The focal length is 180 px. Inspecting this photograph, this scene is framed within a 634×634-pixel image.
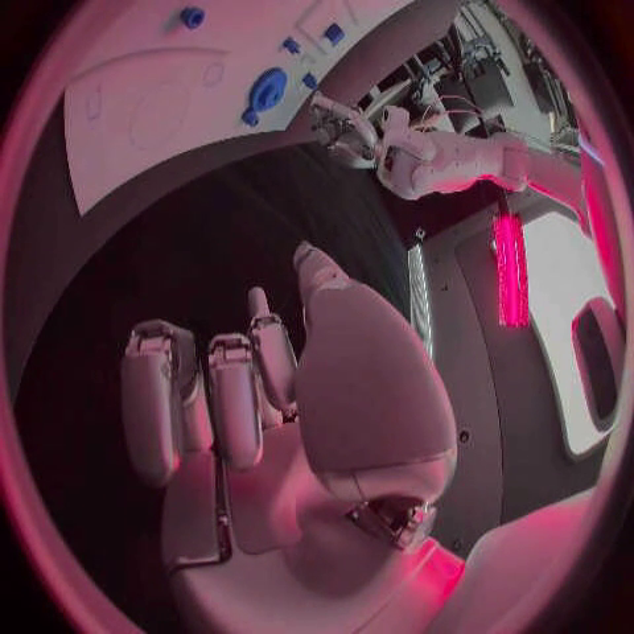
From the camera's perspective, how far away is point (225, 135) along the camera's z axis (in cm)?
18.9

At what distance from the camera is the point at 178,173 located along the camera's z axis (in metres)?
0.178

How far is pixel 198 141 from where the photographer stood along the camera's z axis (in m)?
0.158

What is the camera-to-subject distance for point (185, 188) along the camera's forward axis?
8.19 inches
